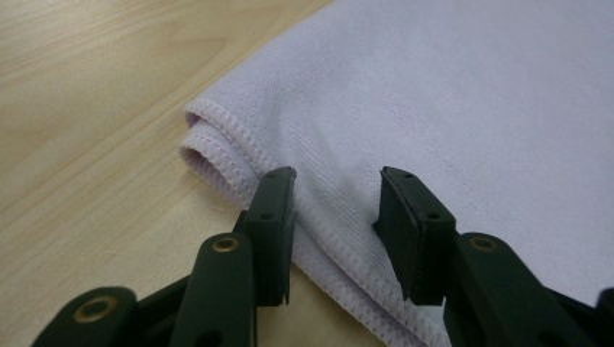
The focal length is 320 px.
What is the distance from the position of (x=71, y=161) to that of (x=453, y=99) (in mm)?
176

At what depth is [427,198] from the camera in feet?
0.260

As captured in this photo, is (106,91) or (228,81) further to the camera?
(106,91)

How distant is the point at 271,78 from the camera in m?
0.112

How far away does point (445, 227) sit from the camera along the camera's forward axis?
0.070 metres

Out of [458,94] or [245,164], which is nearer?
[245,164]

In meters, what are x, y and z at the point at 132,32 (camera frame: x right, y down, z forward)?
(-0.078, -0.063, 0.140)

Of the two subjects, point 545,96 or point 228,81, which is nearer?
point 228,81

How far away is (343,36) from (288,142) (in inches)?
3.17

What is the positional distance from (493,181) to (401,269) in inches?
3.64

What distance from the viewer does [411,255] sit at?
0.074 metres

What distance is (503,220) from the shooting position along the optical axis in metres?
0.133

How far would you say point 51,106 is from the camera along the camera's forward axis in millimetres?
116

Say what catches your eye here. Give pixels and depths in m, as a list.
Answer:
- fine stitched hem [239,156]: 0.093 m

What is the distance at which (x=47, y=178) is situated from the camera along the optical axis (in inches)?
4.12

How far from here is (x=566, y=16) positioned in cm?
24.2

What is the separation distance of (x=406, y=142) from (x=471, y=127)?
4.9 centimetres

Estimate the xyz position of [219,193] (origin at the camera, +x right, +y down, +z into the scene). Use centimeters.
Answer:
(-3.1, 0.7, 10.9)
